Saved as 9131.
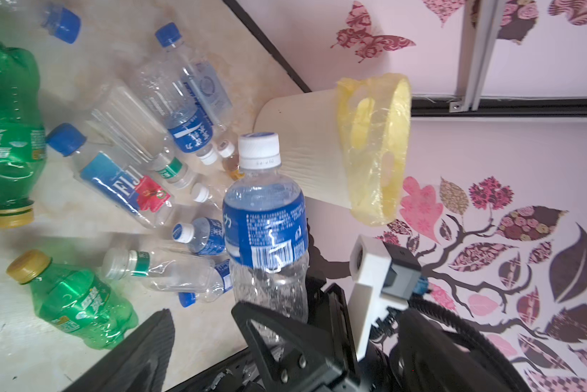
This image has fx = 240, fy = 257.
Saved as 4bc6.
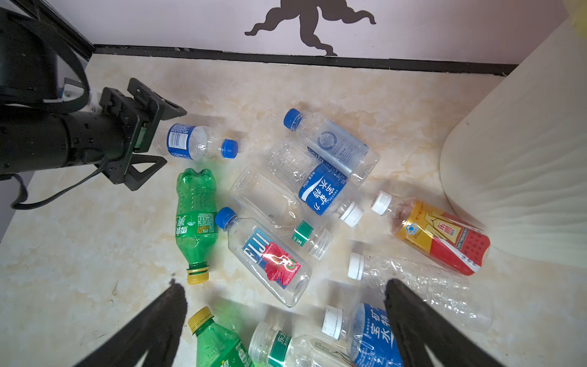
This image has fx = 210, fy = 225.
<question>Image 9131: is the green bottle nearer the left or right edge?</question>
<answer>left</answer>
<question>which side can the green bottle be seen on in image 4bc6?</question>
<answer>left</answer>
